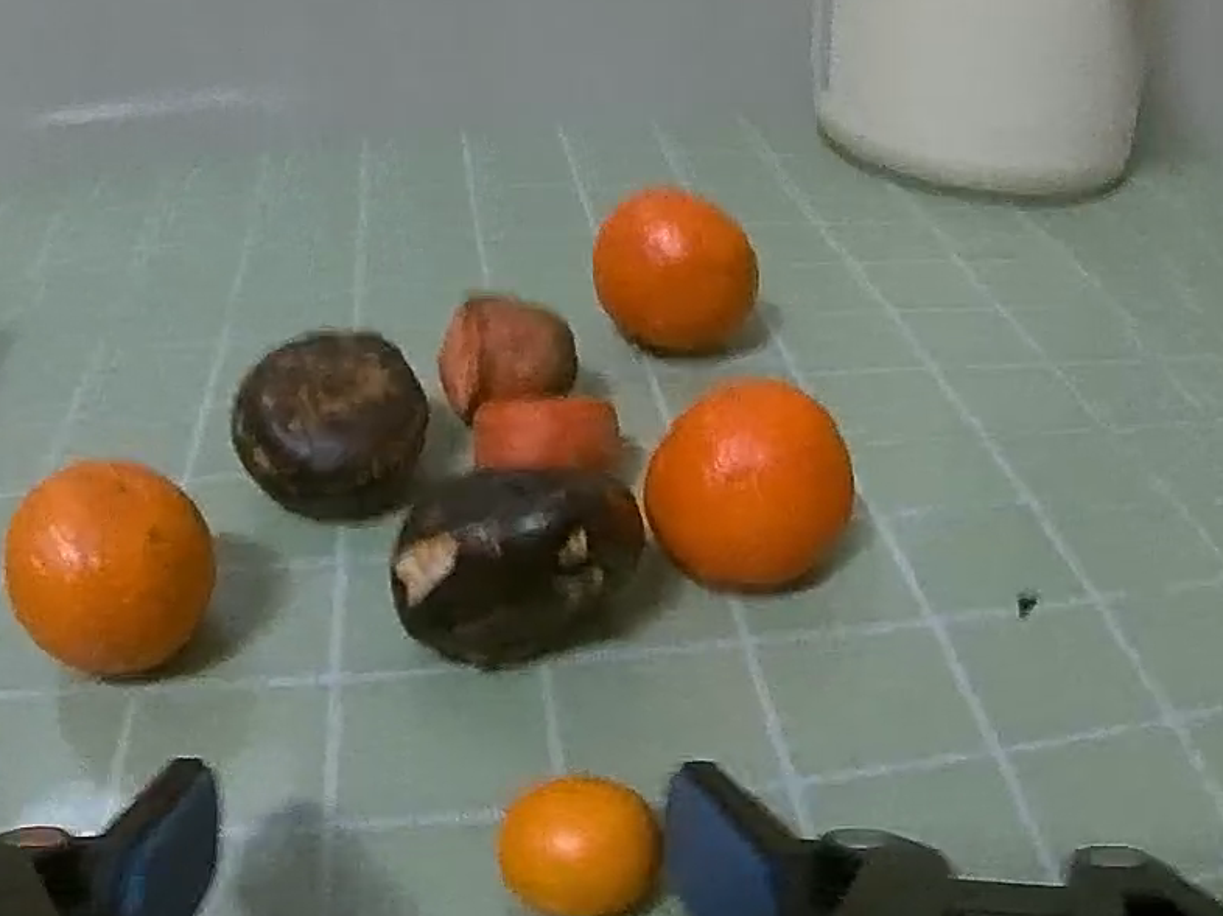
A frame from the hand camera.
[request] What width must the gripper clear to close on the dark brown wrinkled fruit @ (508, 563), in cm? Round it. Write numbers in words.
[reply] Four centimetres
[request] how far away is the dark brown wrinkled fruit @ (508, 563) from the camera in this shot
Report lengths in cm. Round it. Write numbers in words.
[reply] Eighteen centimetres
